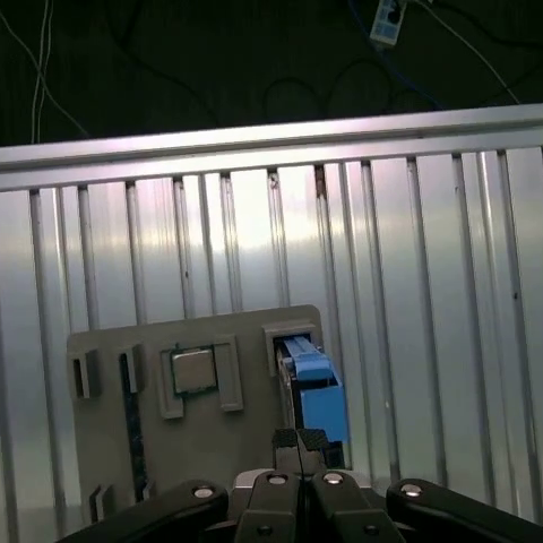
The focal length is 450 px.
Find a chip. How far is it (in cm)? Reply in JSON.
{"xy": [191, 371], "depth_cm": 35.5}
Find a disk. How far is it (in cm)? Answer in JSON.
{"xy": [315, 380], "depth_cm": 21.7}
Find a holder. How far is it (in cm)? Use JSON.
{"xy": [197, 447], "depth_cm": 36.3}
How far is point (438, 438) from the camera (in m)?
0.380
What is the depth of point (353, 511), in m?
0.096
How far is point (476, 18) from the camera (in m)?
1.245
